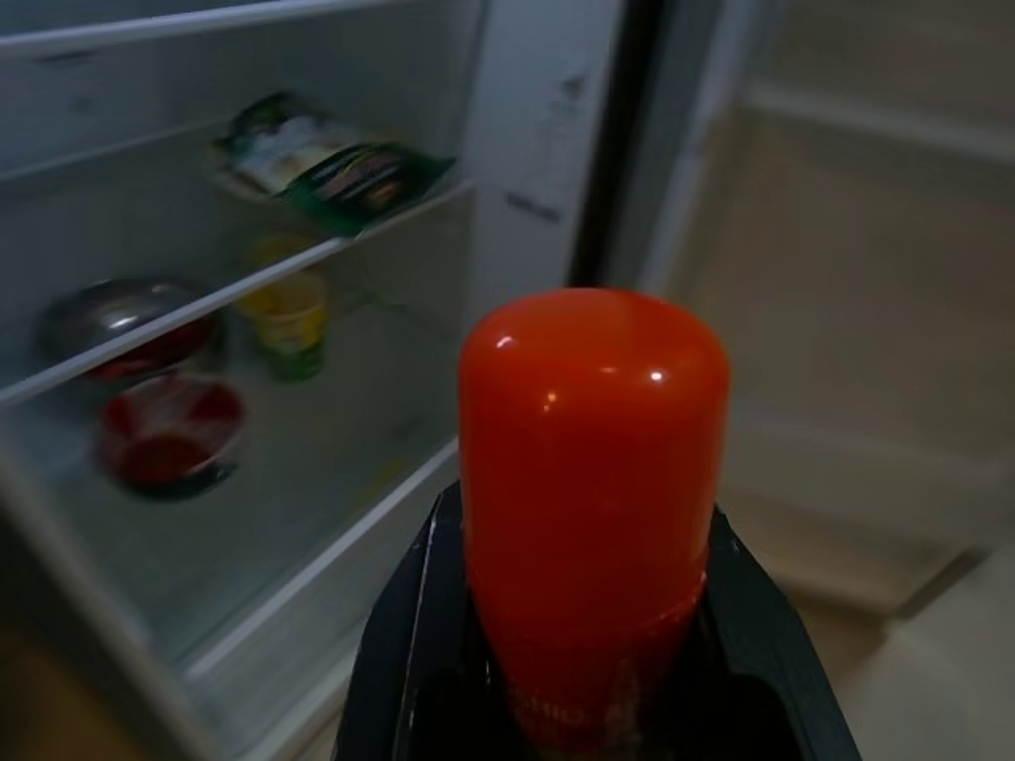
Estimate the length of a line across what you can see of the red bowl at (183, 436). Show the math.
Physical span ≈ 12.6 cm
Edge pixels: (102, 424), (237, 444)
Apparent span = √((237 − 102)² + (444 − 424)²) = 136 px
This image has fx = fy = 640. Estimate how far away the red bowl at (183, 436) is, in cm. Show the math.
Depth = focal length × physical span ÷ apparent span = 640 × 12.6 ÷ 136 = 59.3 cm
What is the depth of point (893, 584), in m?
0.91
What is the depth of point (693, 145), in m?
0.54
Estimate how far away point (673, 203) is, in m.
0.58
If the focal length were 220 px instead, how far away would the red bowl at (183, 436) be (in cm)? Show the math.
Depth = focal length × physical span ÷ apparent span = 220 × 12.6 ÷ 136 = 20.4 cm
